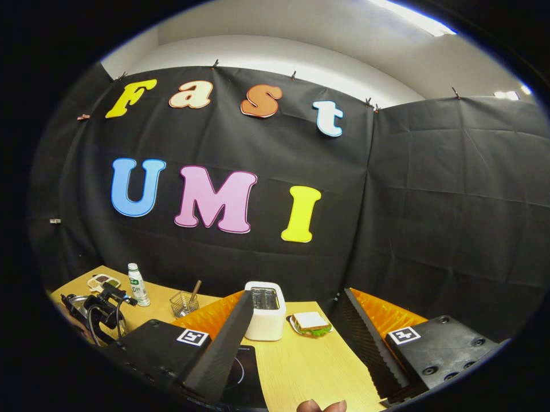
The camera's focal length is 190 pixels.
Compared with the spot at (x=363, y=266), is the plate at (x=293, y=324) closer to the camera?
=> yep
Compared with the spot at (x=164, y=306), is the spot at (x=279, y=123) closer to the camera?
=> nope
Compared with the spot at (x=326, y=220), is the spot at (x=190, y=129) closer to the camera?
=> yep
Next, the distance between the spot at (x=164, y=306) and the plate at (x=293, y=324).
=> 19.8 in
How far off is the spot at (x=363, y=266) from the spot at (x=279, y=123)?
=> 42.1 in
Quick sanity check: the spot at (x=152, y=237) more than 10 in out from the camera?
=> yep
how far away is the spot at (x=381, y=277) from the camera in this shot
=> 33.1 in
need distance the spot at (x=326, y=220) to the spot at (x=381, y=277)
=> 19.9 in
